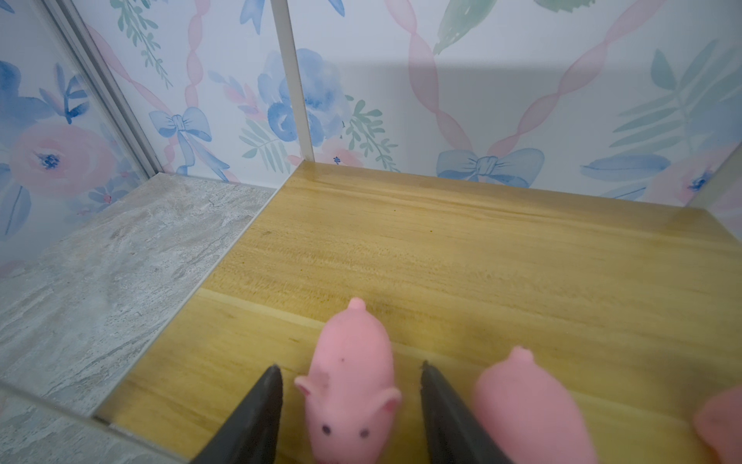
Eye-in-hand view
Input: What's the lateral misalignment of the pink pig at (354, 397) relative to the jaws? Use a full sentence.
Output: The lateral move that lines the hand up with the pink pig at (354, 397) is 0.2 centimeters right.
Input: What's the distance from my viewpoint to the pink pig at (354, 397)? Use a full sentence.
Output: Along the camera's viewing axis, the pink pig at (354, 397) is 8.0 centimeters out.
